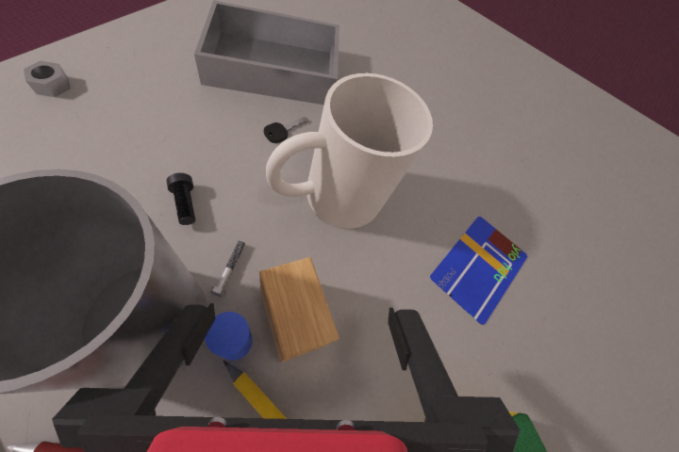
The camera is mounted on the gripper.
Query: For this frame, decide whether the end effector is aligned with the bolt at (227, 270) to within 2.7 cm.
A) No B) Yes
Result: A) No
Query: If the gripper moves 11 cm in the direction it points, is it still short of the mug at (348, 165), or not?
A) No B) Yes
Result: A) No
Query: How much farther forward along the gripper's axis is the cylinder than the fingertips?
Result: 0.8 cm
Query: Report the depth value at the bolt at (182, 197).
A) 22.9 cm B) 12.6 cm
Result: A) 22.9 cm
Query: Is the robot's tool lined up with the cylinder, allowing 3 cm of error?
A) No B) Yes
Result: A) No
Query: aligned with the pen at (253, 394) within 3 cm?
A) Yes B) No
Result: B) No
